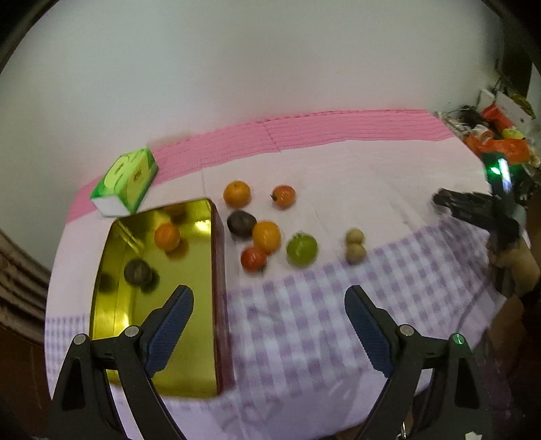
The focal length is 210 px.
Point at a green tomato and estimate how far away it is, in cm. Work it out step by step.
Location: (301, 249)
Endpoints: (302, 232), (302, 267)
Span in pixels = 267 - 232 = 35 px
True span ~ 4.1 cm
Distance from the camera = focal length * true span / span in pixels = 210 * 4.1 / 35 = 24.6 cm
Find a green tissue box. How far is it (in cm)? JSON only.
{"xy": [125, 181], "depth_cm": 29.8}
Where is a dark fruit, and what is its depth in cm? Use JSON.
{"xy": [137, 271], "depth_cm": 23.3}
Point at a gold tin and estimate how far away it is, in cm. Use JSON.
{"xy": [111, 305], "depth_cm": 21.8}
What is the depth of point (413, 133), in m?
0.428
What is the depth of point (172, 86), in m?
0.341
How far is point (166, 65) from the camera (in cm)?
29.5
